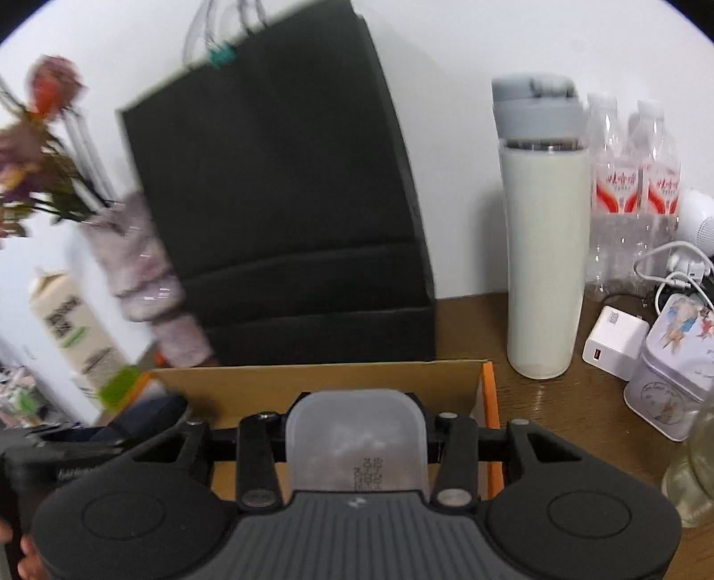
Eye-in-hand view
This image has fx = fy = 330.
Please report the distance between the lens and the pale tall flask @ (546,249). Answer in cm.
It's roughly 18.9 cm from the lens.
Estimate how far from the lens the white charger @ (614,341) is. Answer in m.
Approximately 0.224 m.
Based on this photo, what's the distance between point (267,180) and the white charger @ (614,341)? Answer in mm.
Roughly 318 mm in a straight line.
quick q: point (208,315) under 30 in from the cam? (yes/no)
Yes
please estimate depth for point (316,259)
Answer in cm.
Approximately 27.2 cm.
